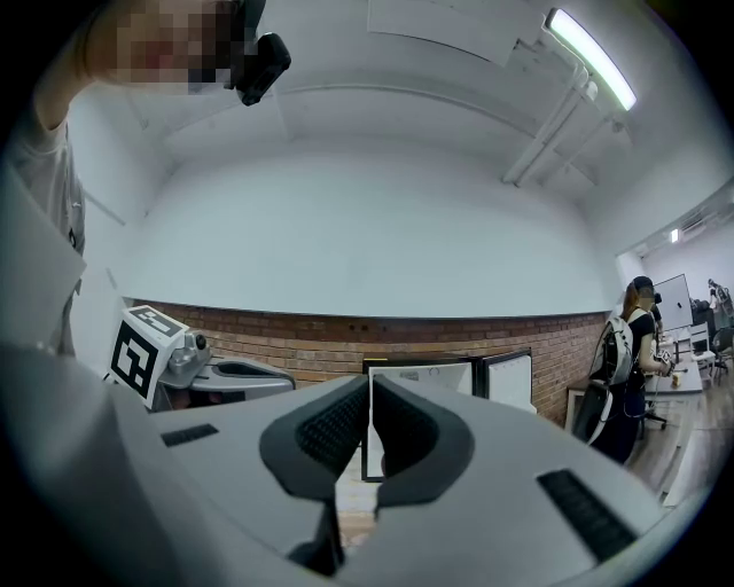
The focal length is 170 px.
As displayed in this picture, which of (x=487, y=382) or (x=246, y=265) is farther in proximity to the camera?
(x=246, y=265)

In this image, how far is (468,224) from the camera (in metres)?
1.09

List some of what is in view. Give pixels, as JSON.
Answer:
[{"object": "fridge", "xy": [420, 372]}]

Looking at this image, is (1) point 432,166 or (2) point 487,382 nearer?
(2) point 487,382

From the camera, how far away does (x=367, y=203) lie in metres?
1.05

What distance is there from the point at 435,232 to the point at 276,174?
123.9 centimetres

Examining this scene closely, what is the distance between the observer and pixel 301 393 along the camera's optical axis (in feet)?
0.25

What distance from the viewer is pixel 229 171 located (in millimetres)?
1089

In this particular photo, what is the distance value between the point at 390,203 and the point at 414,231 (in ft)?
0.83

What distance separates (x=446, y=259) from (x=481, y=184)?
952mm

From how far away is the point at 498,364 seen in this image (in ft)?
1.78

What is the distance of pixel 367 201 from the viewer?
105.9cm

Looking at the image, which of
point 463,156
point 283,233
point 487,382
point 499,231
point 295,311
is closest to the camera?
point 487,382

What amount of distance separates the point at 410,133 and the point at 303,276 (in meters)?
1.70

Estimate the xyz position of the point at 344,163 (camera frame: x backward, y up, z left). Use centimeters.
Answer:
(-114.3, 99.2, 18.7)

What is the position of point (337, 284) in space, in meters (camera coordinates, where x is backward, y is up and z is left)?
(-0.906, 0.041, 0.165)

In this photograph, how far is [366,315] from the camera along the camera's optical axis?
87.6 centimetres

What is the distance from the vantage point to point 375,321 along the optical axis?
100.2 cm
